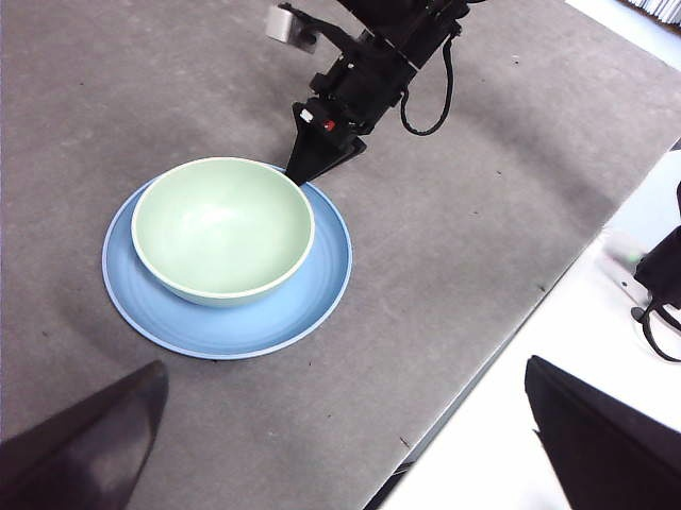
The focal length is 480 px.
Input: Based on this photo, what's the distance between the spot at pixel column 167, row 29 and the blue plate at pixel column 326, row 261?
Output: 40.0 cm
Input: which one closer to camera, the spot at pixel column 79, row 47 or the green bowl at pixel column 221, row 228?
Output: the green bowl at pixel column 221, row 228
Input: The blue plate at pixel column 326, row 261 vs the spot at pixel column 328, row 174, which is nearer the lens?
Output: the blue plate at pixel column 326, row 261
